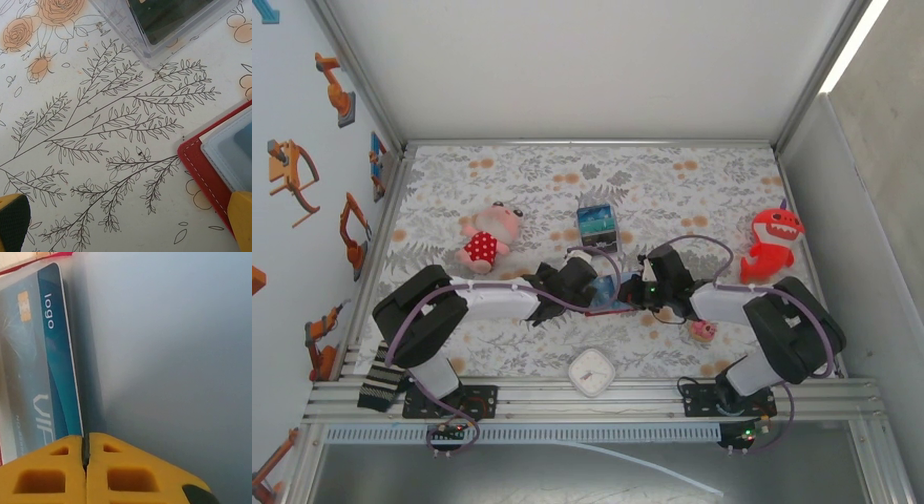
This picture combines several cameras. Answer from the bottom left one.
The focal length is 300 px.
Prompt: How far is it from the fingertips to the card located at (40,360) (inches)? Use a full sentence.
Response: From the end effector fingertips to the card located at (40,360) it is 1.4 inches.

